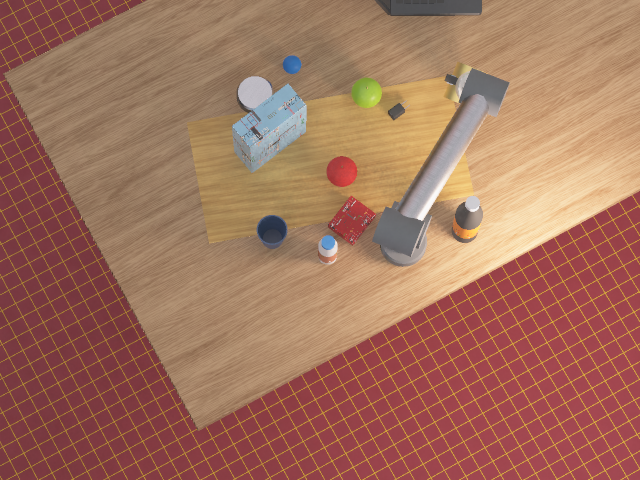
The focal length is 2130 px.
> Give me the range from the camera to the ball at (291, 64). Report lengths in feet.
15.9 ft
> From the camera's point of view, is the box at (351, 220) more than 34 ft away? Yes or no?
no
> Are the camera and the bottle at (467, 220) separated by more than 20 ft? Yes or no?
no
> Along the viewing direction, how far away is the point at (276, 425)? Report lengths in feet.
17.7 ft
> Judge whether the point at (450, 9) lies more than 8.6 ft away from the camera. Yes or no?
yes
